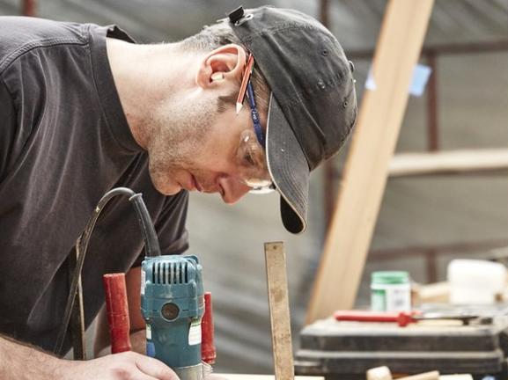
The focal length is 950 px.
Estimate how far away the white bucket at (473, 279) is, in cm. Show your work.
Edges: (447, 281), (506, 281)
Actual span ≈ 19.4 cm
Span in the image = 506 − 447 = 59 px
Depth = focal length × actual span / span in the image = 950 × 19.4 / 59 = 312.4 cm
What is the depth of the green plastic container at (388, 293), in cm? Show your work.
Edges: (370, 291), (411, 291)
Actual span ≈ 11.6 cm
Span in the image = 411 − 370 = 41 px
Depth = focal length × actual span / span in the image = 950 × 11.6 / 41 = 268.8 cm
